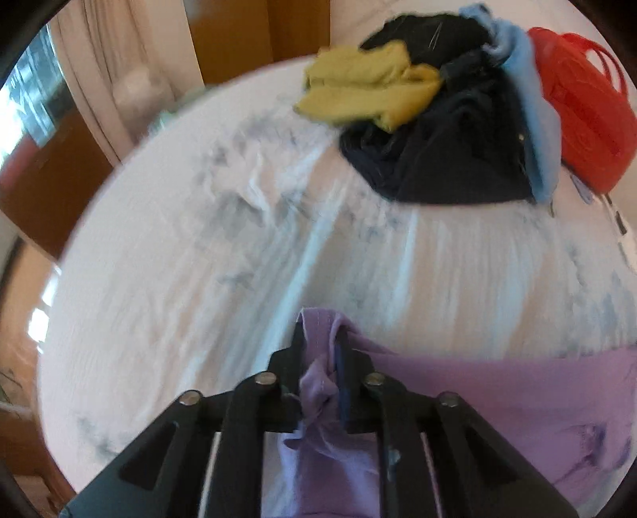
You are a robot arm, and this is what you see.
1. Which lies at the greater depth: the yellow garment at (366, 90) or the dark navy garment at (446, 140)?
The yellow garment.
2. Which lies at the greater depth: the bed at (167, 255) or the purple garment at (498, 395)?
The bed.
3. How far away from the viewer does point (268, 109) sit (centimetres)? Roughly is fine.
About 26 centimetres.
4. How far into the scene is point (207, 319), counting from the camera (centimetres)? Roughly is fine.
About 15 centimetres.
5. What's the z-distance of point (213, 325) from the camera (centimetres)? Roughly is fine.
About 14 centimetres.
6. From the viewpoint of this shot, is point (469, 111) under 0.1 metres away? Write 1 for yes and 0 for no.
0
